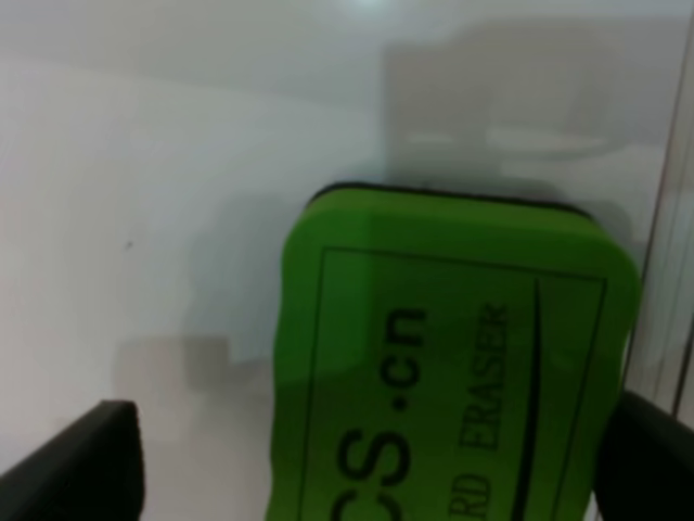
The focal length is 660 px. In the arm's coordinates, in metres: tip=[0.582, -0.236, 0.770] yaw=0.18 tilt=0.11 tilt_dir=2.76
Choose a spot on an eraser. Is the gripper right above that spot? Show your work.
Eraser: at (457, 380)
Where the gripper would land: (363, 418)
Gap right in the image ≈ 0.017 m
Gap up in the image ≈ 0.009 m
Image right, in the arm's axes = (cos(yaw), sin(yaw)) = (cos(0.18), sin(0.18)) = (0.984, 0.179)
Image up, in the arm's axes = (-sin(yaw), cos(yaw)) = (-0.179, 0.984)
Move = gap right × image right + gap up × image up = 0.017 × (0.984, 0.179) + 0.009 × (-0.179, 0.984) = (0.015, 0.012) m
Goal = tip + move = (0.582, -0.236) + (0.015, 0.012) = (0.597, -0.224) m
Length of the move = √(0.015² + 0.012²) = 0.019 m
Lined up (within 0.02 m)? 0.019 < 0.02, so yes
